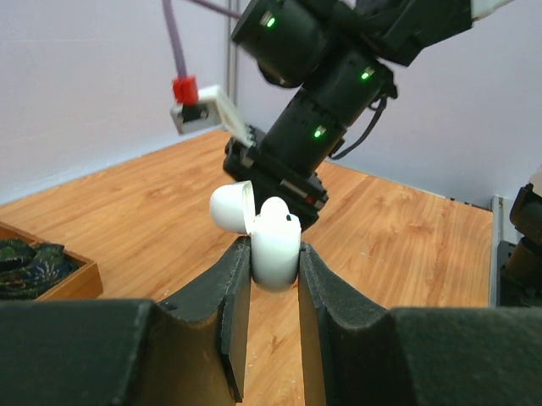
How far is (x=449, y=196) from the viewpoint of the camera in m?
0.783

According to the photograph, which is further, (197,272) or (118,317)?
(197,272)

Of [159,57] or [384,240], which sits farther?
[159,57]

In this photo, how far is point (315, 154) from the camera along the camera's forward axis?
28.3 cm

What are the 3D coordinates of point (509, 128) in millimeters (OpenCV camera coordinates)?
(477, -158, 669)

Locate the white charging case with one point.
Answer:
[275,245]

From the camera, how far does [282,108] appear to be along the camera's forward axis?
3.020 ft

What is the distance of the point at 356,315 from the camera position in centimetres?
6.9

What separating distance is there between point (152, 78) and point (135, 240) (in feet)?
1.390

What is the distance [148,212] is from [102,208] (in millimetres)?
77

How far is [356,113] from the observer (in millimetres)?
274

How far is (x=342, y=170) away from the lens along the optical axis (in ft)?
2.541

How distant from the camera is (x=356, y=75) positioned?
25.5cm

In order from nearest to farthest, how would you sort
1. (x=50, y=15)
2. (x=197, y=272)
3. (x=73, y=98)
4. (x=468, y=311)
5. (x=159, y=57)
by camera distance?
(x=468, y=311) → (x=197, y=272) → (x=50, y=15) → (x=73, y=98) → (x=159, y=57)

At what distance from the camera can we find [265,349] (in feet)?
1.153

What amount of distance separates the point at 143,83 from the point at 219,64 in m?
0.260

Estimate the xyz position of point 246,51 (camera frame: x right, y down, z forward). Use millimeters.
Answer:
(-22, -117, 248)

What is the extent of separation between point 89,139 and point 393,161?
686 mm
